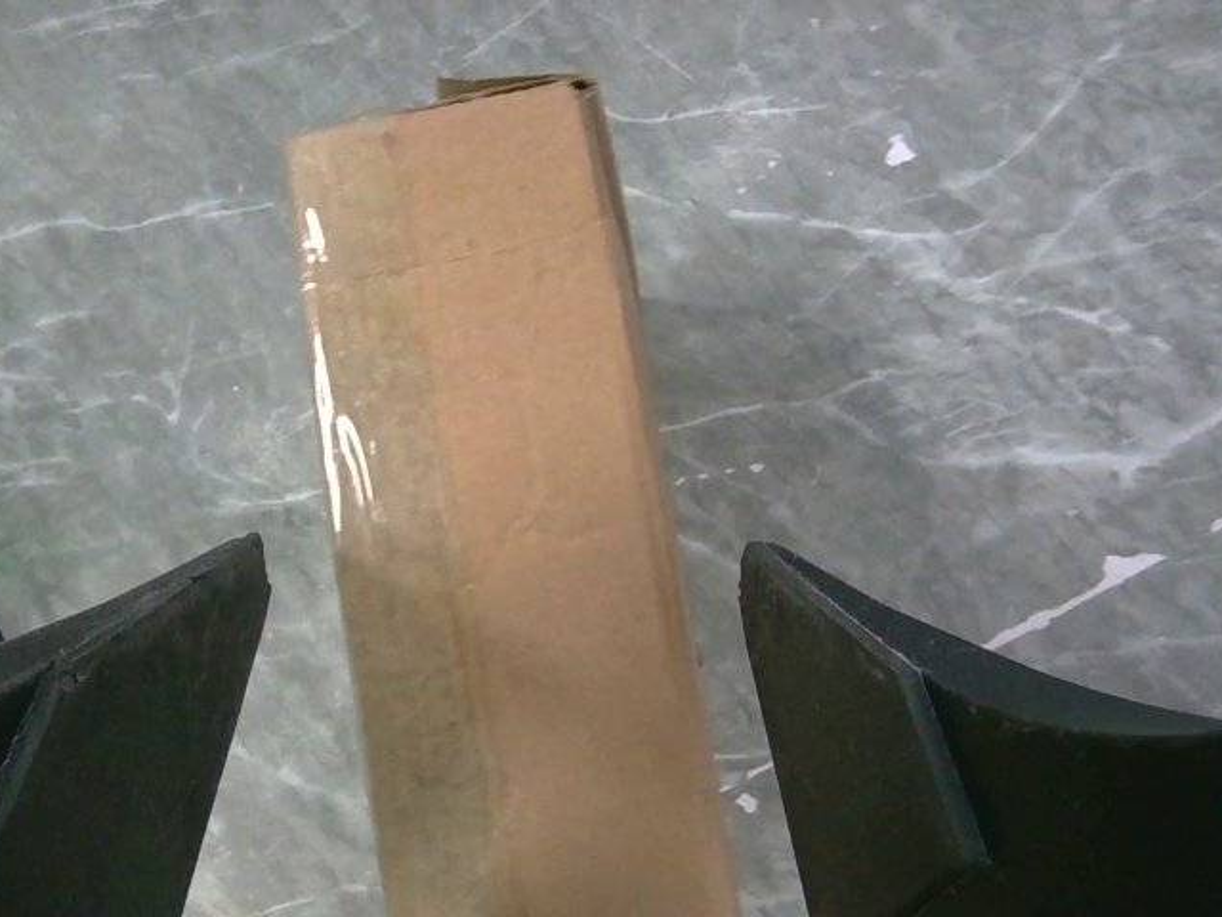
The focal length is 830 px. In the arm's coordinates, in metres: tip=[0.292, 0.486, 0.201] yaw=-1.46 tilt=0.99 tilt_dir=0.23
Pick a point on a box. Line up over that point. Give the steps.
Box: at (547, 807)
Going straight down, the gripper lands at: (505, 558)
Offset right in the image ≈ 0.007 m
Offset up in the image ≈ -0.044 m
Image right, in the arm's axes = (cos(yaw), sin(yaw)) = (cos(-1.46), sin(-1.46)) = (0.111, -0.994)
Image up, in the arm's axes = (-sin(yaw), cos(yaw)) = (0.994, 0.111)
Move = offset right * image right + offset up * image up = 0.007 * (0.111, -0.994) + (-0.044) * (0.994, 0.111) = (-0.043, -0.012) m
Goal = tip + move = (0.292, 0.486) + (-0.043, -0.012) = (0.249, 0.474) m
Distance to move = sqrt((-0.043)^2 + (-0.012)^2) = 0.045 m
Lined up before the move (within 0.02 m)? 0.045 >= 0.02, so no
